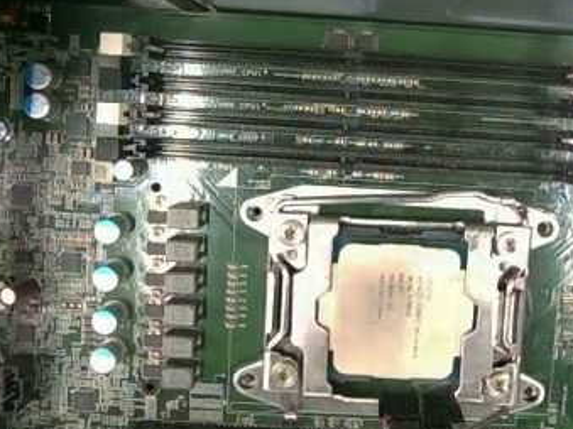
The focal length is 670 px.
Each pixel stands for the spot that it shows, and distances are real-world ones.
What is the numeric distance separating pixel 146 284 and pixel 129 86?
2.56 inches

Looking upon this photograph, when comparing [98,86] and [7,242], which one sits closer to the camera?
[98,86]

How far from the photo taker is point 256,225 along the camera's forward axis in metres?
0.221

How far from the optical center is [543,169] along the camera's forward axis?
8.17 inches

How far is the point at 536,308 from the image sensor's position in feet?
0.710

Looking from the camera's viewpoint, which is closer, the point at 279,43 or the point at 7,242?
the point at 279,43

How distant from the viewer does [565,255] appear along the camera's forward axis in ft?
0.698

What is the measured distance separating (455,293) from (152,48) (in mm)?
122

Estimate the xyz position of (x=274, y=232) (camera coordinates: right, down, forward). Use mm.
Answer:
(-3, 5, 218)

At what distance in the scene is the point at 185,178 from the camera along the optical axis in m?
0.222

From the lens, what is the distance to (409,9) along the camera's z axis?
186 mm

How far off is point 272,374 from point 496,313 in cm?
7.5

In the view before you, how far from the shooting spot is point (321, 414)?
229 mm

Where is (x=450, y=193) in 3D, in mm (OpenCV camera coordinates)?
(53, -7, 212)

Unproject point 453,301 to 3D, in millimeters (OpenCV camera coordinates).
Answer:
(53, 28, 211)

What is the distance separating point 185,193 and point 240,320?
45 mm

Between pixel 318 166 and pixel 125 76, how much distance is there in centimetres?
6.4

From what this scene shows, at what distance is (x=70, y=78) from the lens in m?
0.221

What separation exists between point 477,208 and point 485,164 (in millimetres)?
15

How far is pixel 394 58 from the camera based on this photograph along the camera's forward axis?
0.207 meters
